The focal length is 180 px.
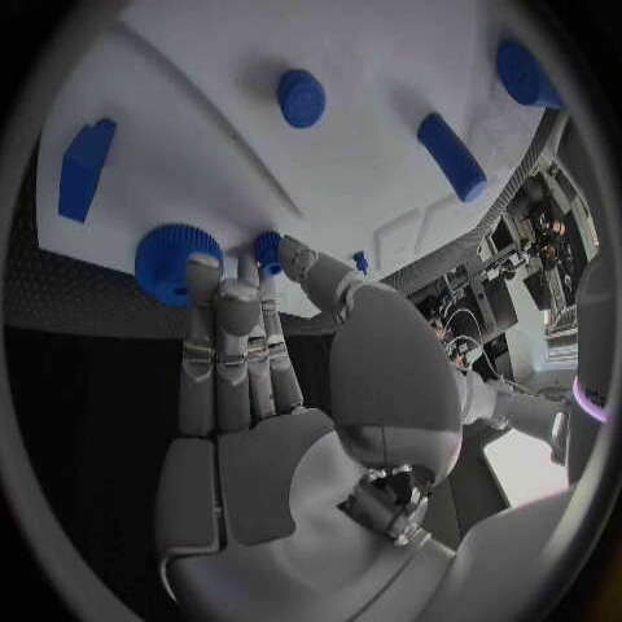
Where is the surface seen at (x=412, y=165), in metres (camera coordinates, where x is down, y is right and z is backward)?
(-0.082, 0.075, -0.093)

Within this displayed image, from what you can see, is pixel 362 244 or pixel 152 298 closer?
pixel 152 298

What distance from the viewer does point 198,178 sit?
0.066m

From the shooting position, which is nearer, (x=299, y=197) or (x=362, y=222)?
(x=299, y=197)

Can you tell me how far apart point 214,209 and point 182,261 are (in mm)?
30

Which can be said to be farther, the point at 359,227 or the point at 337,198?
the point at 359,227

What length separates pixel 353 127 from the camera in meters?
0.061

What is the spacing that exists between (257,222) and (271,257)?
2.1 cm

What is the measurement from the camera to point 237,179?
2.98 inches

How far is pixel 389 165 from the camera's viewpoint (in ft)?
0.278

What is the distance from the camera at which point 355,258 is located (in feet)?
0.628

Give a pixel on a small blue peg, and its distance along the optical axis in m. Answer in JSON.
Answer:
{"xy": [267, 248], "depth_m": 0.114}

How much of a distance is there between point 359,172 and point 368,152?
0.042 feet

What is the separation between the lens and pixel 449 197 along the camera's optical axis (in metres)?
0.135

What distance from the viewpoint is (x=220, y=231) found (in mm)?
100

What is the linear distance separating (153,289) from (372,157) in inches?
5.92

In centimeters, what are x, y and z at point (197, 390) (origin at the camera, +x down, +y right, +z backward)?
(3.1, -5.2, -7.1)

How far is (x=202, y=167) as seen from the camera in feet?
0.205
